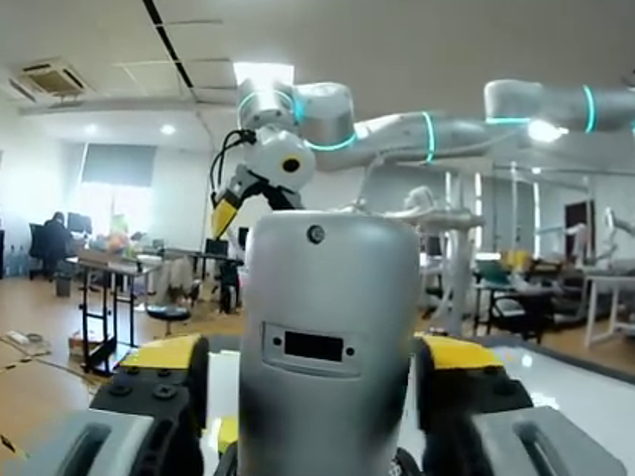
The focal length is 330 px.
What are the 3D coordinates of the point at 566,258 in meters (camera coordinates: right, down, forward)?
(4.031, 0.470, 4.146)

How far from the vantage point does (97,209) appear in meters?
4.180

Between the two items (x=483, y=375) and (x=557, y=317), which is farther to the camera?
(x=557, y=317)

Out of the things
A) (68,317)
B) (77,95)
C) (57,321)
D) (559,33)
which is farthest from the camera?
(77,95)

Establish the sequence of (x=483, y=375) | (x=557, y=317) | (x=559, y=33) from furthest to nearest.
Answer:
(x=557, y=317), (x=559, y=33), (x=483, y=375)

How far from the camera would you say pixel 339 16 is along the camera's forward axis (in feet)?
6.566

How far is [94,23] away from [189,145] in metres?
2.802

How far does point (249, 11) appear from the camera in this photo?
6.396 ft

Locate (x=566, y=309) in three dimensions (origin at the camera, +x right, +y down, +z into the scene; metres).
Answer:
(3.350, 1.083, 3.384)

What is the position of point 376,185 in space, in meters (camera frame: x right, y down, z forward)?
(0.865, -0.765, 4.654)

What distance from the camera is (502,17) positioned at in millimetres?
1693

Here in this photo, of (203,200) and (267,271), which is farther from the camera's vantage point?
(203,200)

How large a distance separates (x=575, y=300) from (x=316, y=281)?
5117mm

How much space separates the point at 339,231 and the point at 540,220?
5409 mm

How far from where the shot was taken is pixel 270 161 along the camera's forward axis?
1.314ft

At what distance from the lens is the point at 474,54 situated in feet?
7.380

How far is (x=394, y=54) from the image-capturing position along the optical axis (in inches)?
96.86

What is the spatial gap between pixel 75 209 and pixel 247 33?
400.7 centimetres

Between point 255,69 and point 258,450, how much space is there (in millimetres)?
3264

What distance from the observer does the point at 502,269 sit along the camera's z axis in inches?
83.78

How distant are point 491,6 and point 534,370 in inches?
92.46

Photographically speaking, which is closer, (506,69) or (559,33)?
(559,33)

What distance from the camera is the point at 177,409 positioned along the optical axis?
7.0cm
